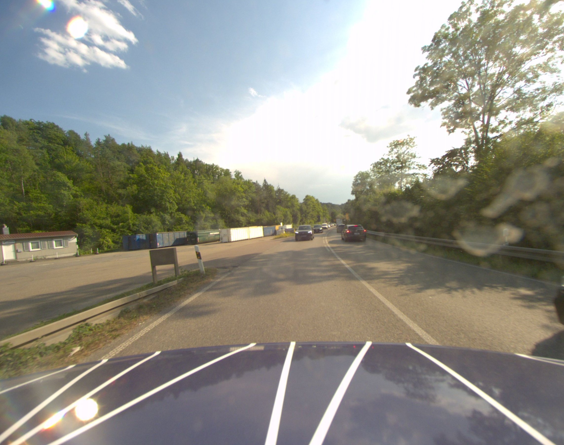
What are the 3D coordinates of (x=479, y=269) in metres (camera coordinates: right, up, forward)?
(6.80, -1.61, 7.35)

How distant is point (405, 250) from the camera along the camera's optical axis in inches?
490

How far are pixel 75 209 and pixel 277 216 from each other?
145ft

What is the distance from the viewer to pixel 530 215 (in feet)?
24.3

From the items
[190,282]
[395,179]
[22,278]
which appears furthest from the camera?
[395,179]

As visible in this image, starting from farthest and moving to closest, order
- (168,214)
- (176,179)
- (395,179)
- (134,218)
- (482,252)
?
1. (176,179)
2. (168,214)
3. (134,218)
4. (395,179)
5. (482,252)

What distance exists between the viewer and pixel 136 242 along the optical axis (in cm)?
3860

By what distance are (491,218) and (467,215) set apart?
1.25 meters

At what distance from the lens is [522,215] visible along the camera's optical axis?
7.51m

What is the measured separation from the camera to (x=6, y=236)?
104 feet

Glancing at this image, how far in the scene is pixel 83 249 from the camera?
37.4 m

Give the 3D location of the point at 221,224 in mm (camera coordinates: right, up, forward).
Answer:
(-16477, -591, 62363)

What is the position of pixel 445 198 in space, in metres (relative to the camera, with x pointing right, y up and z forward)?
(9.05, 1.29, 11.96)

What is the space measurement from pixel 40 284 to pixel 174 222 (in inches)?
1843

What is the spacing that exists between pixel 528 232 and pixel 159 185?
61502mm

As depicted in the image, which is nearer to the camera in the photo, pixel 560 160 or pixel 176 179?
pixel 560 160

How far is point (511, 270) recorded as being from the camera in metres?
6.41

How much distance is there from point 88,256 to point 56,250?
5171 mm

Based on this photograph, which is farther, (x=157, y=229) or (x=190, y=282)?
(x=157, y=229)

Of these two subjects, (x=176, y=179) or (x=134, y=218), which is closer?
(x=134, y=218)

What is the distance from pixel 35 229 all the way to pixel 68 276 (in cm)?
3797

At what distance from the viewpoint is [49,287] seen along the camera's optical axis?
11594 millimetres

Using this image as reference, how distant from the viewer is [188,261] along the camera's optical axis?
57.2ft
